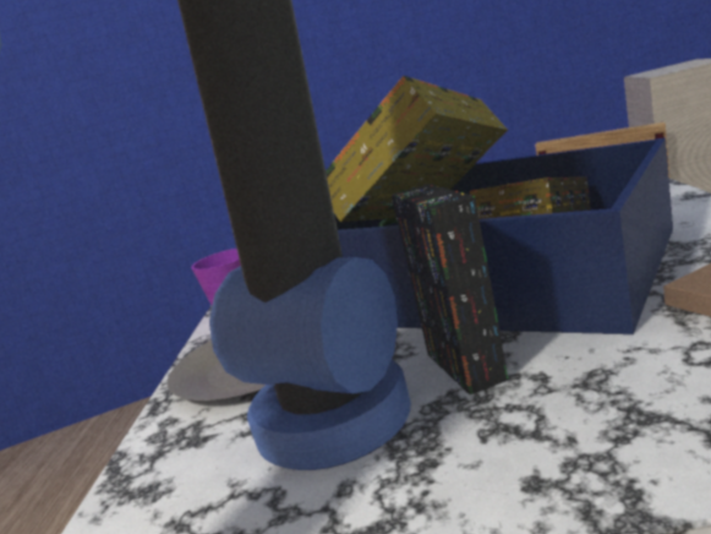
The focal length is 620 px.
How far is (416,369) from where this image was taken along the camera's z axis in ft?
1.984

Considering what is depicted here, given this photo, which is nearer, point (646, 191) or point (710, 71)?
point (646, 191)

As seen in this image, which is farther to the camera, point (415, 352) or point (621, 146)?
point (621, 146)

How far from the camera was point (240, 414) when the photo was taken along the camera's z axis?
23.83 inches

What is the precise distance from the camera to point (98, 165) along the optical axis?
274.1 cm

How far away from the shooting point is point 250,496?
0.476 m

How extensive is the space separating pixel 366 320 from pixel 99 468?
7.804ft

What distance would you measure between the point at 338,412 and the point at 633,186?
35.6 cm

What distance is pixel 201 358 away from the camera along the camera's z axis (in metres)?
0.738

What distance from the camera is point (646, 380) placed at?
49.2 cm

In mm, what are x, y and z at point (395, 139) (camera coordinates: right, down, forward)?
(45, -142, 684)

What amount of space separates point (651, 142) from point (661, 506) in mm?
529

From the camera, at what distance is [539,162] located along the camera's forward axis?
846mm

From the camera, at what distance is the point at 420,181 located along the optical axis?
78.9 centimetres

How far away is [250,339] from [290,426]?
7.7cm

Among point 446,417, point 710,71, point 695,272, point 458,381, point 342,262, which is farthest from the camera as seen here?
point 710,71

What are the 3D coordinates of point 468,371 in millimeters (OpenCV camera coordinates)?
(97, 90, 529)
